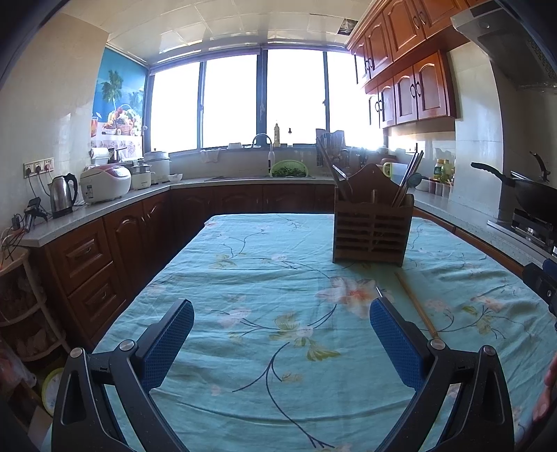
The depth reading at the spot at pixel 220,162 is 207 cm.
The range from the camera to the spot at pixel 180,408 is 14 cm.
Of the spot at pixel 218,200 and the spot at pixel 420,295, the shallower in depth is the spot at pixel 420,295.
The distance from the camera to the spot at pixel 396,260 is 39 cm.
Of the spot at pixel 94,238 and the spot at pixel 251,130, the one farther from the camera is the spot at pixel 251,130.
